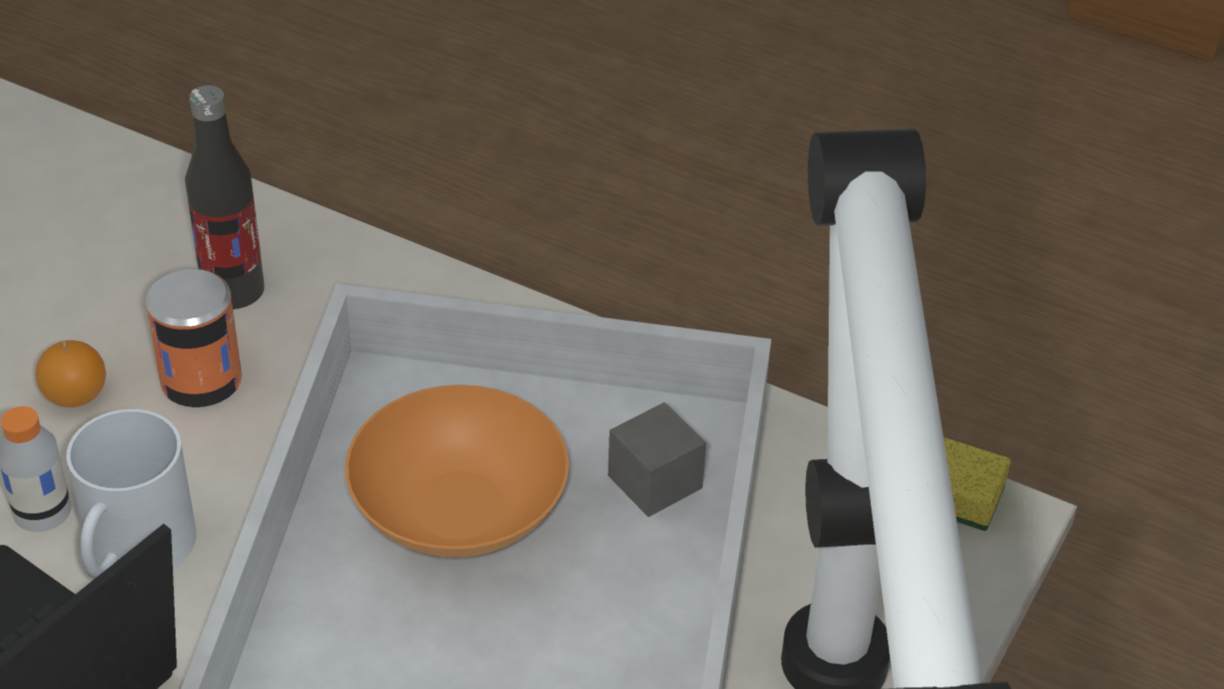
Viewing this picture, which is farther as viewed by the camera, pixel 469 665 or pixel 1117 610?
pixel 1117 610

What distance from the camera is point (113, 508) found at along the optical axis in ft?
5.462

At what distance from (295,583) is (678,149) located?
1.724 meters

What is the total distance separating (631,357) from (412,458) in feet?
0.726

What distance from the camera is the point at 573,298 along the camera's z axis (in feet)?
10.057

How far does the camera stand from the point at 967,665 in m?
1.170

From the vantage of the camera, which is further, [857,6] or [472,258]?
[857,6]

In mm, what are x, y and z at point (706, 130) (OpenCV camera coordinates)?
(155, -348, 3365)

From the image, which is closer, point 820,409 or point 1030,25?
point 820,409

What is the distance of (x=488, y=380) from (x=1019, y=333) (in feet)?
4.392

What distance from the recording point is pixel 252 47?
3.498m

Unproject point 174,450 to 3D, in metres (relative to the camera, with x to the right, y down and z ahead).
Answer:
(-0.365, 0.089, 1.723)

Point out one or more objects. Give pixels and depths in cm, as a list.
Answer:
- can [194,337]: 180.8 cm

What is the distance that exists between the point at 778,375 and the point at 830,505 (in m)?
1.455

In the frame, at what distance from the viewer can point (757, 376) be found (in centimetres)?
181.4

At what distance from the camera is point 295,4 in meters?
3.592

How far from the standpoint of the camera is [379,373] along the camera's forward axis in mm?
1907

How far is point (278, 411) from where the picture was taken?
73.73 inches
